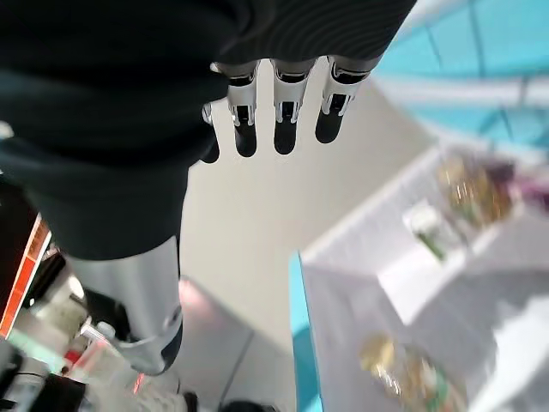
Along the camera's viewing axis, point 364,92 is 580 millimetres out.
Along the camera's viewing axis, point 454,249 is 332 millimetres out.
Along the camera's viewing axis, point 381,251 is 404 millimetres out.
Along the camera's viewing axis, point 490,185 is 309 millimetres out.
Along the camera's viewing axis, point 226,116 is 616 millimetres out.
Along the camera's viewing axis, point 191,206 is 708 millimetres out.
